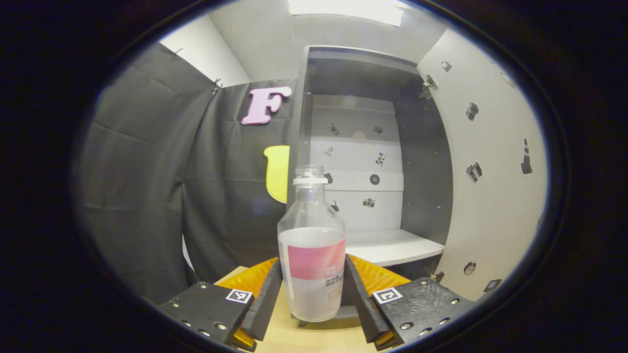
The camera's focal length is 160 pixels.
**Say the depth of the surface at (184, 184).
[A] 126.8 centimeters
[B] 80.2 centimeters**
B

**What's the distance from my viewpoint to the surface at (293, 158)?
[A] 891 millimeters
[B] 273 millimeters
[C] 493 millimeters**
B

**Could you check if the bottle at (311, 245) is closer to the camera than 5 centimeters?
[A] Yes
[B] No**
B

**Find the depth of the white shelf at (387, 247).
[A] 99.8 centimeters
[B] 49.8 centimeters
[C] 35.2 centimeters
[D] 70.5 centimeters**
C

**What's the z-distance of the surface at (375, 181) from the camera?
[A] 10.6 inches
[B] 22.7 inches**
B

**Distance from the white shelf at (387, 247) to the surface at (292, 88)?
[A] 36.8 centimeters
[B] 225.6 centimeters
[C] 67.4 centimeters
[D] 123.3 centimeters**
D

